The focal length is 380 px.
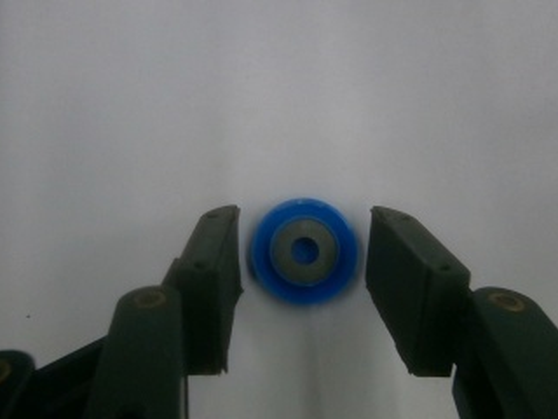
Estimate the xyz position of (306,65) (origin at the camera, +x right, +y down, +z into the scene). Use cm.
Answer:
(0.8, -4.5, 12.0)

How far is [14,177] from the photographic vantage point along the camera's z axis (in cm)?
11.2

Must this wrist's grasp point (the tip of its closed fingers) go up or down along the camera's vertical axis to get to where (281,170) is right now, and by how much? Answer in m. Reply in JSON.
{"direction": "up", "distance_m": 0.018}

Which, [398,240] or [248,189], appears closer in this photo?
[398,240]

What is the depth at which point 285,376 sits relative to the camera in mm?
108

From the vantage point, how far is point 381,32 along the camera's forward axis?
4.80 inches

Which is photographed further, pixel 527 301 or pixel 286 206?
pixel 286 206

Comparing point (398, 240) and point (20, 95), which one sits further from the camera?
point (20, 95)

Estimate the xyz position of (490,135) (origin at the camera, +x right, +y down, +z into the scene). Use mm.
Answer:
(66, -23, 119)

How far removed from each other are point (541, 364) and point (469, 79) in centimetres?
9.7

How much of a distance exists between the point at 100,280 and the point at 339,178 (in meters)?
0.077

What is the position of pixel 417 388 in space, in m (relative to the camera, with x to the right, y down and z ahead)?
(0.039, 0.051, 0.108)

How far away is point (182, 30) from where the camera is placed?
4.71 inches

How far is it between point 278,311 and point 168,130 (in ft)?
0.210

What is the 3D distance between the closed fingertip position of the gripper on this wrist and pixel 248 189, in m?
0.020

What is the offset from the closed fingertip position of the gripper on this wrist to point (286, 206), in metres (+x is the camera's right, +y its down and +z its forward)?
(-0.004, -0.007, -0.003)

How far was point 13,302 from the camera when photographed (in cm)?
10.8

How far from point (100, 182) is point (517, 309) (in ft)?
0.356

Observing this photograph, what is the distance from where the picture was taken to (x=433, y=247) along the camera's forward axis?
73 millimetres

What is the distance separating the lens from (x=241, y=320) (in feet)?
0.359

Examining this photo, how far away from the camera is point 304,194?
0.115 meters

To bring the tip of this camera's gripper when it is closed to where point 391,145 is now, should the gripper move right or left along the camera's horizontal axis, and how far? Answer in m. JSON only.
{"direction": "right", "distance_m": 0.028}

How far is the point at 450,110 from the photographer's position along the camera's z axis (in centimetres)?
11.9

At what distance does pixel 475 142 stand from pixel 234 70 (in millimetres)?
78

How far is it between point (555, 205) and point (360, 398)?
8.3 centimetres
